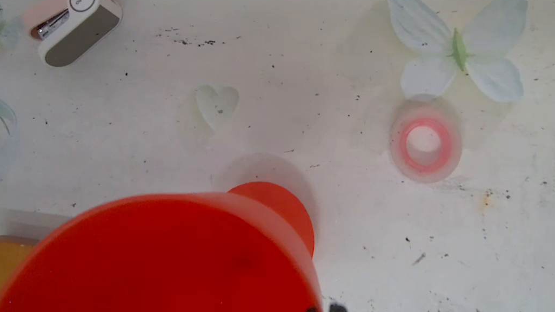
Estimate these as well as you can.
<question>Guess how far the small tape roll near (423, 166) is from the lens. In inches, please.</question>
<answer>10.2 inches</answer>
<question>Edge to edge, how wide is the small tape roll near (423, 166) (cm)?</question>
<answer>5.0 centimetres</answer>
